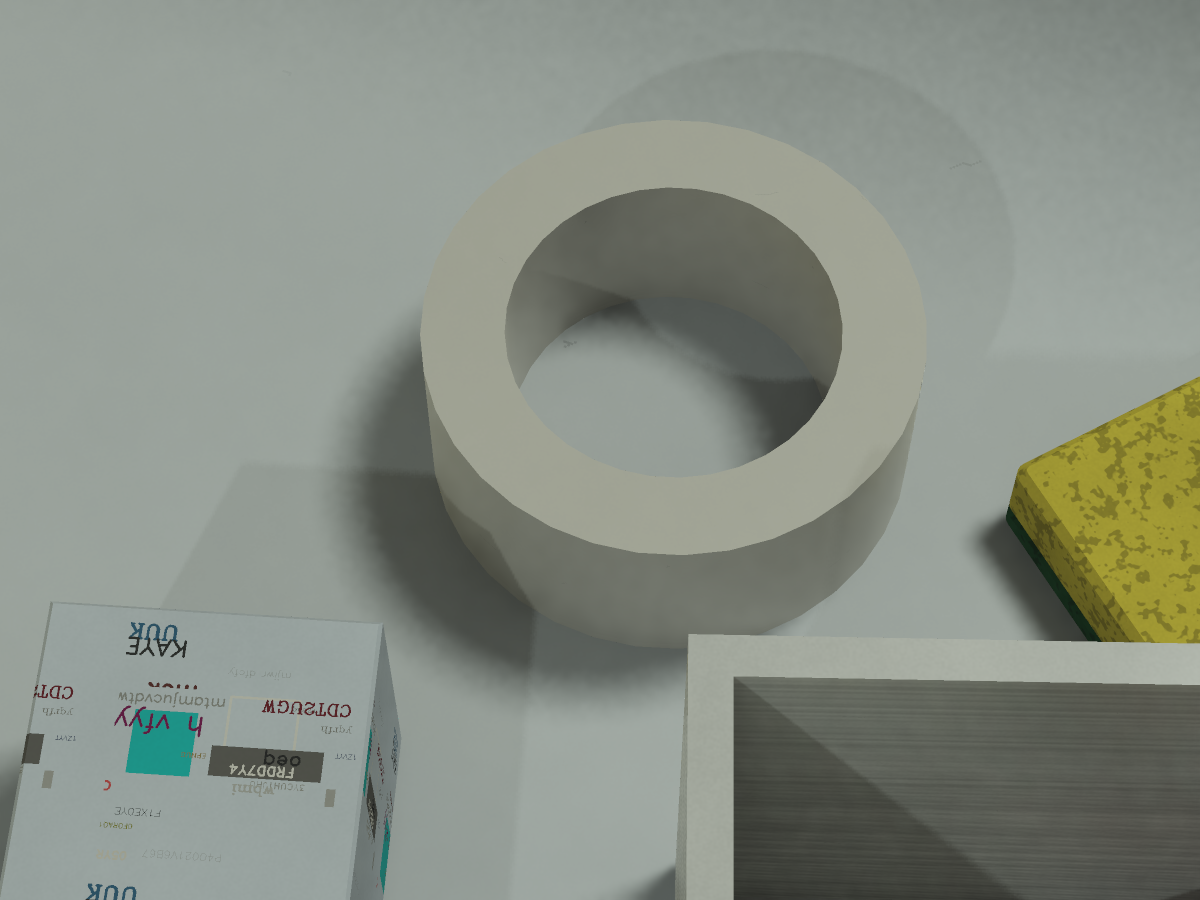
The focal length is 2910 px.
distance from camera to the spot at column 175, row 724? (Unit: inches)
23
How far is it from the spot at column 608, row 99 over to the spot at column 172, row 670? (Unit: inches)
9
Is it the spot at column 608, row 99 or the spot at column 825, row 496 that's farther from the camera?
spot at column 608, row 99
Less than 59 inches between the lens and the spot at column 296, row 206?
Yes
distance the spot at column 914, row 631 and the spot at column 488, row 302
(Unit: inches)
5
